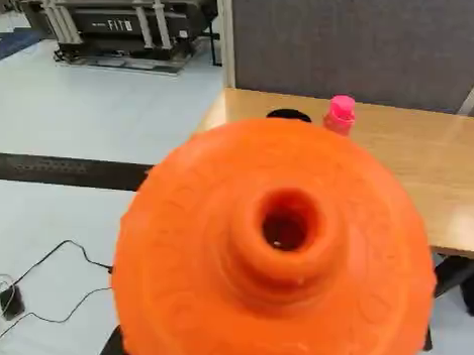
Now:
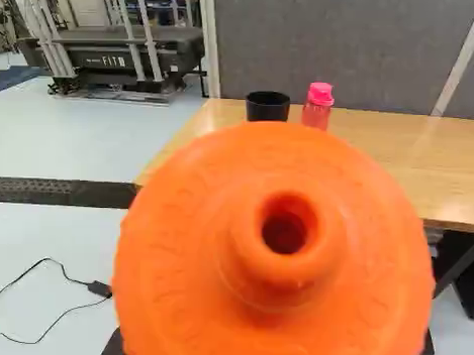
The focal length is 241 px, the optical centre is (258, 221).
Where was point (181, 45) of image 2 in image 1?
[191, 8]
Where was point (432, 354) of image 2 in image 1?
[430, 347]
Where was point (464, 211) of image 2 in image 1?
out of view
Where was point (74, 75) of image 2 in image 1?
[79, 41]
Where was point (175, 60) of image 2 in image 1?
[184, 24]
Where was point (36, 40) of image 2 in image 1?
[40, 3]
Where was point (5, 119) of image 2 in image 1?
[13, 90]
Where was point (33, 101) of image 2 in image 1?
[39, 69]
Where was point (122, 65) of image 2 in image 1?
[129, 29]
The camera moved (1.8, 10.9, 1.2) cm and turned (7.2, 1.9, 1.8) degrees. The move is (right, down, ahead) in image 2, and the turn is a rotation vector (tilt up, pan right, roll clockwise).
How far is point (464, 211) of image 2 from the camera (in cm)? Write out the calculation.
Match in image 1: out of view, so can't triangulate
Depth by eye ≈ 51.0 cm
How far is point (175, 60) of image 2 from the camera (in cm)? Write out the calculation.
Match in image 1: (184, 24)
Lens distortion: small
Without the rotation = (184, 24) rotated by (-7.2, -1.9, -1.8) degrees = (177, 71)
Disparity in y = 71 - 60 = 11 px
Pixels from centre = 71 - 221 = -150 px
Depth = (focal length · move down - pixels from centre · move ahead) / disparity = (241 · 10.9 - (-150) · 1.2) / 11 = (2626.9 - (-180)) / 11 = 2806.9 / 11 = 255.2 cm
